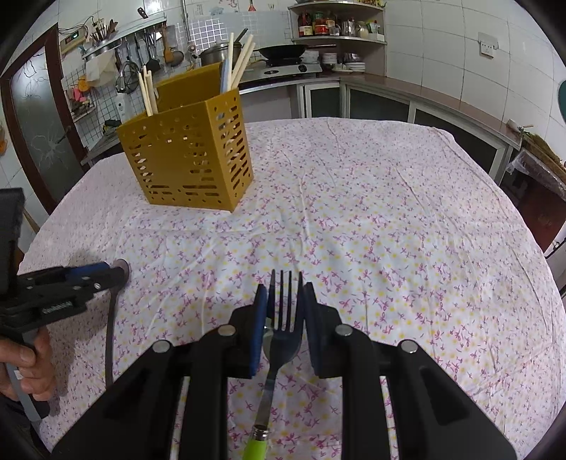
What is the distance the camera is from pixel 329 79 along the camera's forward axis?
106.9cm

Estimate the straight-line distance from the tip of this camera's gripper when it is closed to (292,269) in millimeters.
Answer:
57

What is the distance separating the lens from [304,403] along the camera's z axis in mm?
110

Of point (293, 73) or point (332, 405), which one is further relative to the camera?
point (293, 73)

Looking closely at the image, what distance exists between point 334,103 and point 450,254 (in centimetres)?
135.5

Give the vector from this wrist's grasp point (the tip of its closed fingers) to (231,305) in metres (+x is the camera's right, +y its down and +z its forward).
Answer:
(-0.044, 0.023, 0.038)

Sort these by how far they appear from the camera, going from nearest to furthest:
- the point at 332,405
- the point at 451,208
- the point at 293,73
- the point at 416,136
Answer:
the point at 332,405
the point at 451,208
the point at 416,136
the point at 293,73

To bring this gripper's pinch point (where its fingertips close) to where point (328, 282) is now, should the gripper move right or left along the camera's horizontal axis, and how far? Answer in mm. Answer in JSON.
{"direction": "right", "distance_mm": 36}

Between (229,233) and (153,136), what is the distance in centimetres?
14.2

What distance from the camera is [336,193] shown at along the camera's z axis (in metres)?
0.25

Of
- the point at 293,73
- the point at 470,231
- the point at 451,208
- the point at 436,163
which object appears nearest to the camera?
the point at 470,231

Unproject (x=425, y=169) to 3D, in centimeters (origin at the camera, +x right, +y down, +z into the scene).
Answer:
(22.0, -9.8, 27.6)

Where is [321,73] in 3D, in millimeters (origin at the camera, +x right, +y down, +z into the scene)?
(257, -1084, 1177)

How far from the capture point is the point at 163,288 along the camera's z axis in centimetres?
18.2

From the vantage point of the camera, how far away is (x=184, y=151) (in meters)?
0.20

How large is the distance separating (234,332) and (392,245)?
0.17 meters

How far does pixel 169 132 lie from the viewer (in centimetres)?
18.8

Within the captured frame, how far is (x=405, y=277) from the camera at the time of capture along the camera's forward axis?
0.546 ft

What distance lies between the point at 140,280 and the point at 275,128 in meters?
0.37

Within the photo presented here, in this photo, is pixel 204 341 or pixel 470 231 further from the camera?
pixel 470 231

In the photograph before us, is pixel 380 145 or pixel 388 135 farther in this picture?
pixel 388 135

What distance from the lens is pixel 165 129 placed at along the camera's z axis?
0.611 feet

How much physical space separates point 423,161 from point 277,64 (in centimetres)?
122.0

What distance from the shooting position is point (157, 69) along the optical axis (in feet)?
2.86

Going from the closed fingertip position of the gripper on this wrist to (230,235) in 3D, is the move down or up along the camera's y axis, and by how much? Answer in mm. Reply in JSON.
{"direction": "up", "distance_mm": 33}

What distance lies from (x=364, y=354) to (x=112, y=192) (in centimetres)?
46.7

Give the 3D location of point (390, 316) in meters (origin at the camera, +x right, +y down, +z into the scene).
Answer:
(0.083, 0.065, 0.146)
